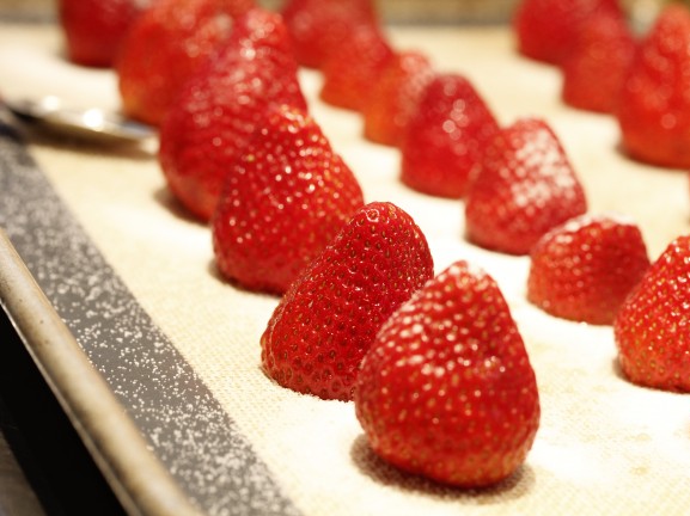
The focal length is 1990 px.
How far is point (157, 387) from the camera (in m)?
0.408
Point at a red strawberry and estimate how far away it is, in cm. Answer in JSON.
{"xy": [450, 384], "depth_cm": 37.2}
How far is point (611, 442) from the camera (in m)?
0.410
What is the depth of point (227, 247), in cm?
47.0
